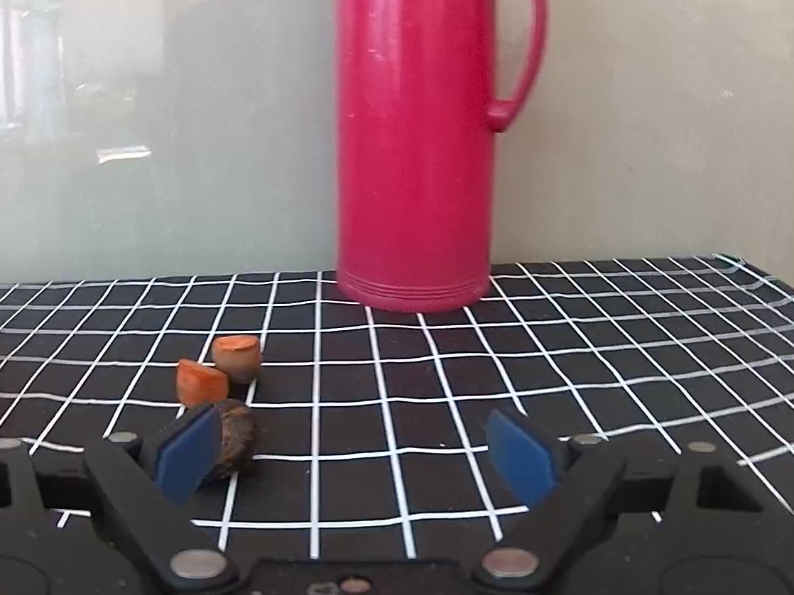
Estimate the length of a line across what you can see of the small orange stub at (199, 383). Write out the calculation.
Physical size ≈ 3.0 cm
Edge pixels: (176, 383), (229, 383)
Apparent size = 229 - 176 = 53 px
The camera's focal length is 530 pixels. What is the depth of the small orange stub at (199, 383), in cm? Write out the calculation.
Depth = focal length × physical size / apparent size = 530 × 3.0 / 53 = 30.0 cm
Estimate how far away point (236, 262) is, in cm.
51.2
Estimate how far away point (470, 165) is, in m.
0.380
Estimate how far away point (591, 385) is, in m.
0.300
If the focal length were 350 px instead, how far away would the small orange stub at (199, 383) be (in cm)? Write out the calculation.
Depth = focal length × physical size / apparent size = 350 × 3.0 / 53 = 19.8 cm
